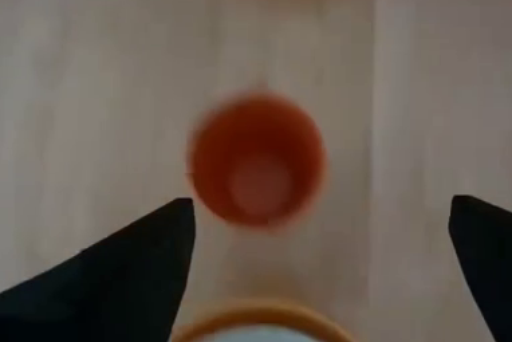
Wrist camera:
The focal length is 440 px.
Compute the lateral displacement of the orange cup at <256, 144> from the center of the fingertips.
left: 0.029 metres
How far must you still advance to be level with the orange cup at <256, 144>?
0.189 metres
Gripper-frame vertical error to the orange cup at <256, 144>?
down: 0.052 metres
